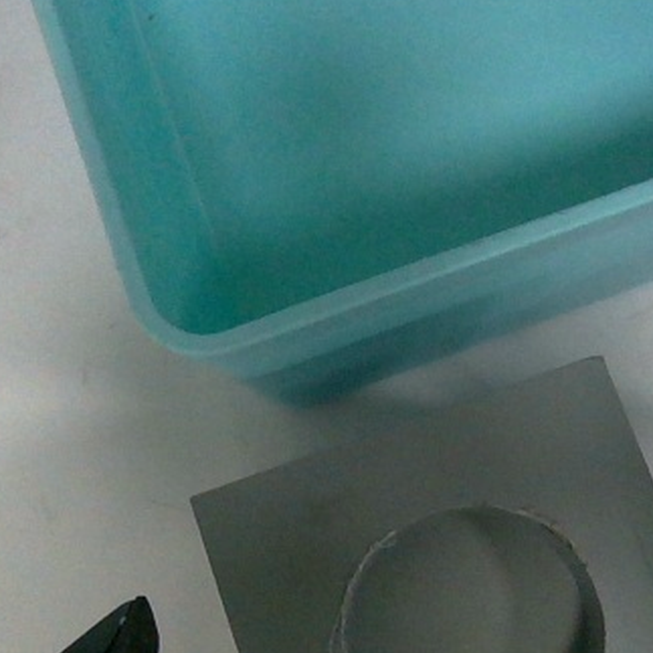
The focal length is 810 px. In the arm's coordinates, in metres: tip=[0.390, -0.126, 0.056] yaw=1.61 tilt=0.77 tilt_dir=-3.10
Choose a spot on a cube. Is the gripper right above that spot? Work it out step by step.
Cube: at (476, 641)
Spot straight below the gripper: (431, 622)
Gap right in the picture ~ 0.010 m
Gap up in the picture ~ -0.004 m
Picture right, in the arm's axes = (cos(yaw), sin(yaw)) = (cos(1.61), sin(1.61)) = (-0.039, 0.999)
Picture up, in the arm's axes = (-sin(yaw), cos(yaw)) = (-0.999, -0.039)
Move = gap right * picture right + gap up * picture up = 0.010 * (-0.039, 0.999) + (-0.004) * (-0.999, -0.039) = (0.004, 0.010) m
New position = tip + move = (0.390, -0.126) + (0.004, 0.010) = (0.394, -0.116) m
Length of the move = sqrt(0.004**2 + 0.010**2) = 0.011 m
Lined up (within 0.02 m)? 0.011 < 0.02, so yes
